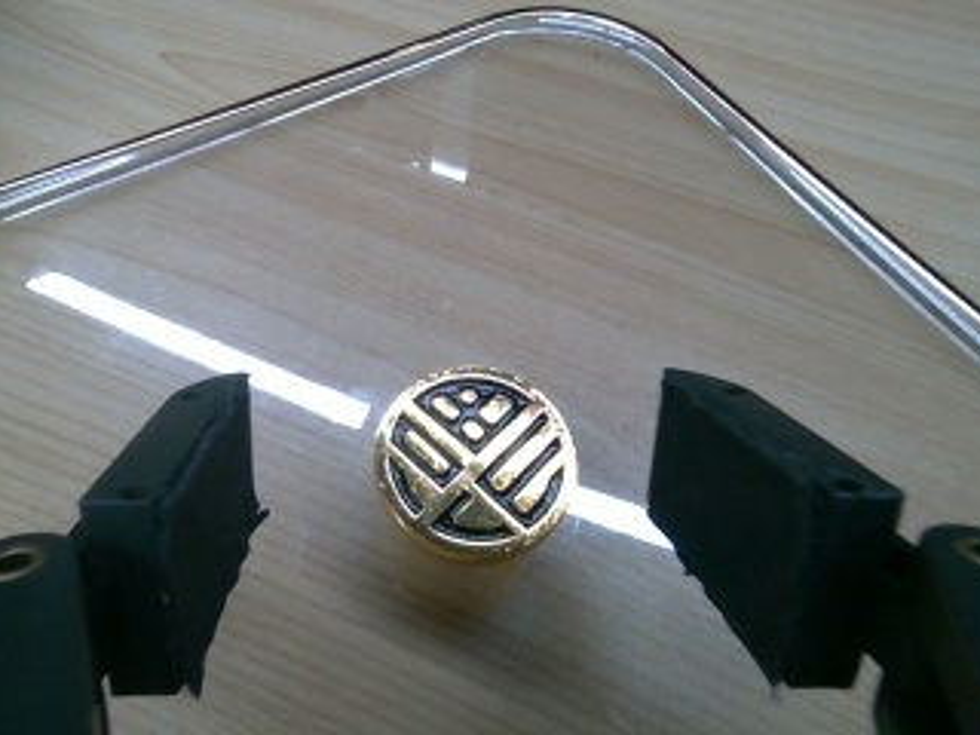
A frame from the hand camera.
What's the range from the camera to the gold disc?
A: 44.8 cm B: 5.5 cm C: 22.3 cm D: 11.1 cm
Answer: D
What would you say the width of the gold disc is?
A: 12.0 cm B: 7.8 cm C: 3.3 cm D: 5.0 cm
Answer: C
